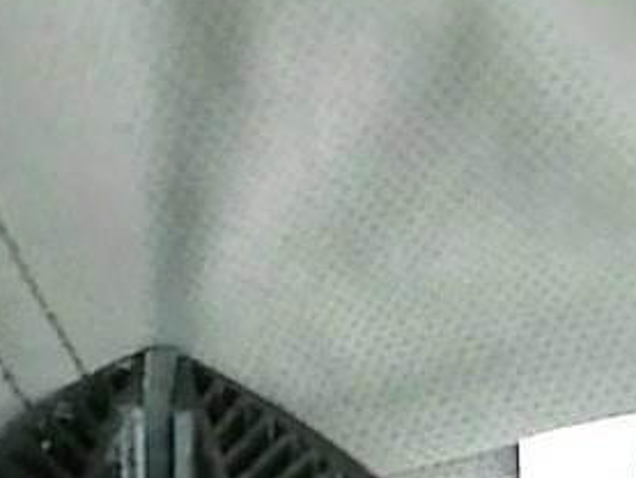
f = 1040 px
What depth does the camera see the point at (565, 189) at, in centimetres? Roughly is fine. 15
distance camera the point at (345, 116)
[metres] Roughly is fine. 0.14
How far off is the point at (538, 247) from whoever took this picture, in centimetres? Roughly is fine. 15
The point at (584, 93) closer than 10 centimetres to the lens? No
